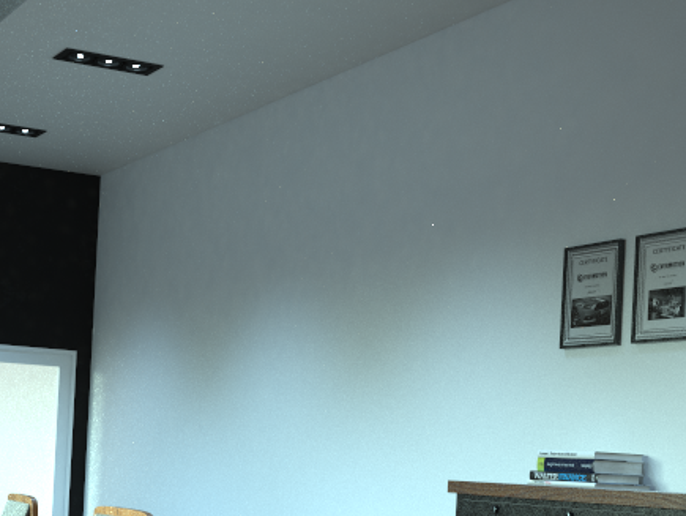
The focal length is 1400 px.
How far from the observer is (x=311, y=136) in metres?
9.21

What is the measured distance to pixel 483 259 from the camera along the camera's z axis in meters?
7.51

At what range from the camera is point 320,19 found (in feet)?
26.1

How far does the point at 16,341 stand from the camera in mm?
11712

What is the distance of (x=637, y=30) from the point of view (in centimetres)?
676

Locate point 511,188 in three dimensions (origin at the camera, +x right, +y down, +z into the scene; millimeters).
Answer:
(848, -341, 7389)

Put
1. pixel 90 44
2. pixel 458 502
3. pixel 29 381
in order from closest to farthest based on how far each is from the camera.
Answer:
pixel 458 502, pixel 90 44, pixel 29 381

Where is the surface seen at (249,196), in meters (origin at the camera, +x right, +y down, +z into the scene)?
(-0.65, -0.42, 9.84)

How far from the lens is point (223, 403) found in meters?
9.83

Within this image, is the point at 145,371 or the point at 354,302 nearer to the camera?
the point at 354,302

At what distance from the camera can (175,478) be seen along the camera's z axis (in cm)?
1036

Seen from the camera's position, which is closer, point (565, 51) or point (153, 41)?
point (565, 51)

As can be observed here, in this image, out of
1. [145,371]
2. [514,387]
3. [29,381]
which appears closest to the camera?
[514,387]

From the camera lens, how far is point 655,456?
247 inches

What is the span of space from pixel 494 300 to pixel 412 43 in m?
1.77

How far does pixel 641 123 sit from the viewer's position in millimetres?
6659

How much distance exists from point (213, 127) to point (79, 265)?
2.36m

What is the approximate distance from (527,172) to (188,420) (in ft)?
13.0

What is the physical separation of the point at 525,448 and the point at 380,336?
1.48m

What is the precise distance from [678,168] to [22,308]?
6.84m

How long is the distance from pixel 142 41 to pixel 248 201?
1776 millimetres

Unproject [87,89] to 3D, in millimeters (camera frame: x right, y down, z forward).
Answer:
(-1715, -1132, 9468)

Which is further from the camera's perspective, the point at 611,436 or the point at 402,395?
the point at 402,395
